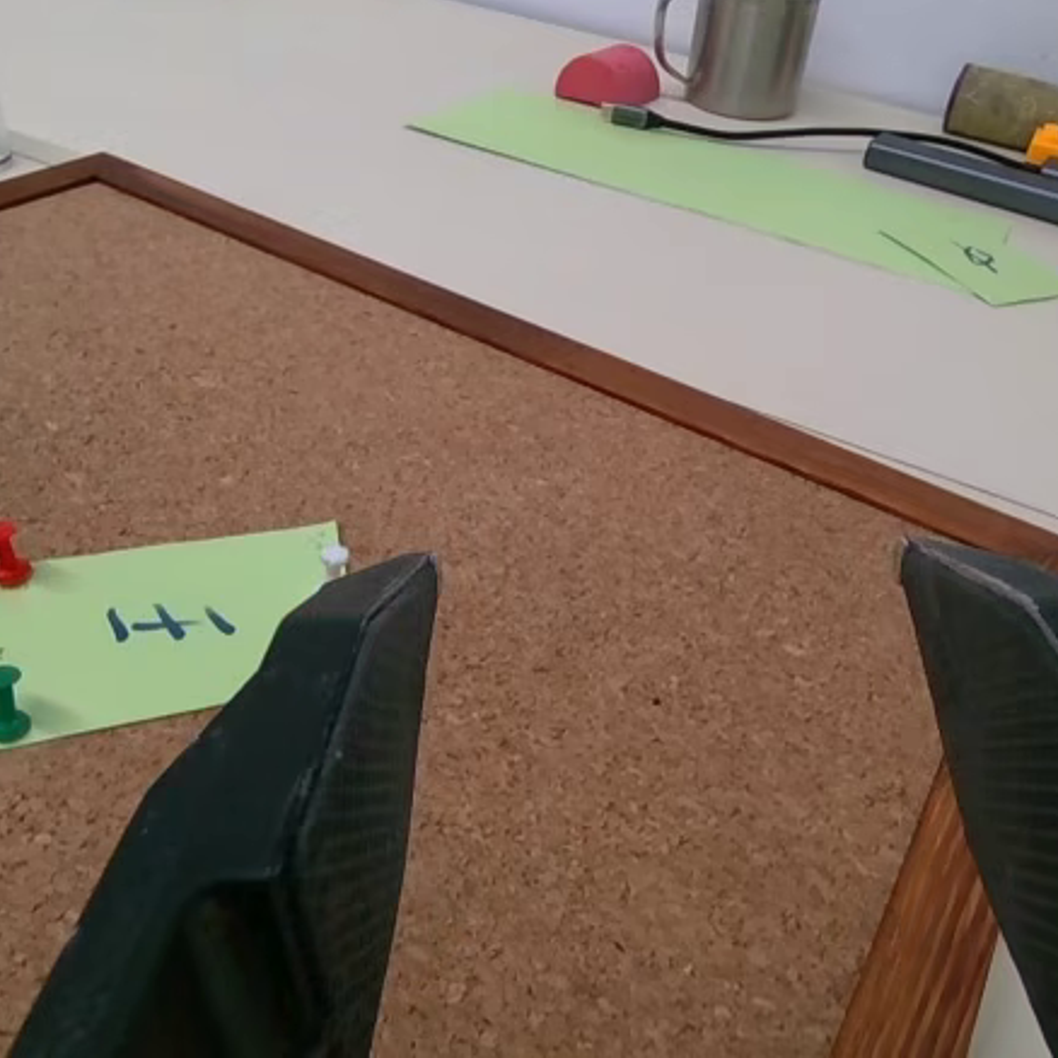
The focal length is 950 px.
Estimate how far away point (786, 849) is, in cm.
17.3
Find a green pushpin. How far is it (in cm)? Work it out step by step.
Pixel: (6, 701)
Edge pixels: (4, 665), (4, 742)
Size in pixels = 742 - 665 = 77 px
Actual size: about 1.5 cm
Depth = focal length * actual size / size in pixels = 950 * 1.5 / 77 = 18.5 cm
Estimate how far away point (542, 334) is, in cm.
31.6
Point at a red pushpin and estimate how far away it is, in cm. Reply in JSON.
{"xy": [6, 549], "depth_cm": 20.4}
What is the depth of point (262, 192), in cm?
40.1
